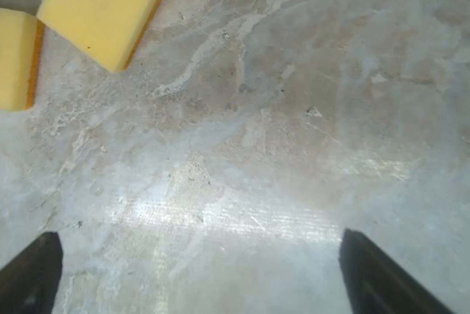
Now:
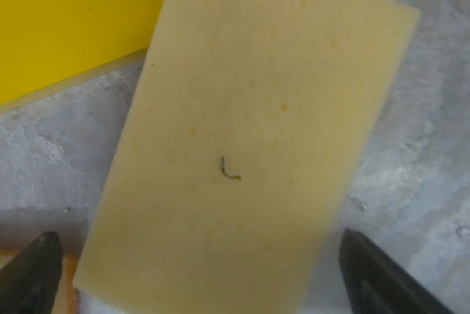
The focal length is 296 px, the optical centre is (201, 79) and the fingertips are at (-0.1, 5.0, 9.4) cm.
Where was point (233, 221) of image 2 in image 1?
out of view
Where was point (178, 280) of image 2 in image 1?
[80, 19]
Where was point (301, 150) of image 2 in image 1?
out of view
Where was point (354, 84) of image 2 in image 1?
out of view
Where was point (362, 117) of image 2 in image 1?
out of view
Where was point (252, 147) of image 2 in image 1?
out of view
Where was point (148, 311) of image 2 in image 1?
[66, 32]
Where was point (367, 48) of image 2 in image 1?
out of view
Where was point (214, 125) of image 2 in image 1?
out of view
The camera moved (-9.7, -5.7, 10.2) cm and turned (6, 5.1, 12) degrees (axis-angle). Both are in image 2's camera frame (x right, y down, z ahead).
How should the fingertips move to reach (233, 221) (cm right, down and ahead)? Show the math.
Same point in image 1: out of view, so can't triangulate
Estimated depth ≈ 9.1 cm
Right of the camera ≈ 1.0 cm
Down from the camera ≈ 4.1 cm
From the fingertips = (right, down, depth) - fingertips = (1.0, 4.1, 9.1) - (-0.1, 5.0, 9.4) = (1.1, -0.9, -0.3) cm
Would closing now pinch that exact spot? maybe
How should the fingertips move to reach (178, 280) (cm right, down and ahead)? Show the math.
Same point in image 1: (80, 19)
Lens distortion: small, but non-square pixels can throw off triangulation
Estimated depth ≈ 9.4 cm
Right of the camera ≈ -0.7 cm
Down from the camera ≈ 6.0 cm
From the fingertips = (right, down, depth) - fingertips = (-0.7, 6.0, 9.4) - (-0.1, 5.0, 9.4) = (-0.6, 1.0, 0.0) cm
Would closing now pinch that exact spot? yes
